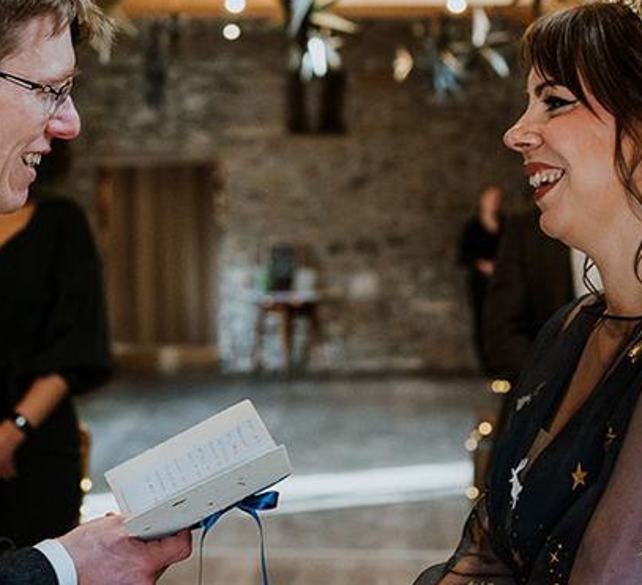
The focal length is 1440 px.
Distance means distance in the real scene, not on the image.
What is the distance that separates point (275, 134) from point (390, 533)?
887cm

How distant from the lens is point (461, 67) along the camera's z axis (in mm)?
12561

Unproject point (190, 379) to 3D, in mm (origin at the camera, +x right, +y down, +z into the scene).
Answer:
(-1291, 859, 14365)

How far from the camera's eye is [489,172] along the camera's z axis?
15.5 metres

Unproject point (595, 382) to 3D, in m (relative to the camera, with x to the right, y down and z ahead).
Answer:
(0.33, 0.11, 1.70)

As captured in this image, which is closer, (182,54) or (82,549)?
(82,549)

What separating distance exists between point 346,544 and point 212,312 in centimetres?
961

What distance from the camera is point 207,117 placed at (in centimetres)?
1547

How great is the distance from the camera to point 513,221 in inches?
179

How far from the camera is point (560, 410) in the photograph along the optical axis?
175cm

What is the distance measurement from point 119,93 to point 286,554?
964 cm

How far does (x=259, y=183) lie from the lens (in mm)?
15369

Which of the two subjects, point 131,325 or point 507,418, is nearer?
point 507,418

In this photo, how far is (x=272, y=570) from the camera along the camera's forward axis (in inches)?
256

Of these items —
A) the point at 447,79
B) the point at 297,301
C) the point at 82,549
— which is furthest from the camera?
the point at 297,301

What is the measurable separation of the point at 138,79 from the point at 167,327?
2833 mm

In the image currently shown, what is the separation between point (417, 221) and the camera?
50.7 feet

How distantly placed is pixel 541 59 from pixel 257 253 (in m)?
13.7

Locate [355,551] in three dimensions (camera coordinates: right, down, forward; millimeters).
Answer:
(164, 1216, 6771)

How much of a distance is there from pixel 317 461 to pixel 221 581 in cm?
304

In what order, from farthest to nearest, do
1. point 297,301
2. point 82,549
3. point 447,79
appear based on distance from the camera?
1. point 297,301
2. point 447,79
3. point 82,549

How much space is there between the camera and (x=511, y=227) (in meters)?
4.54
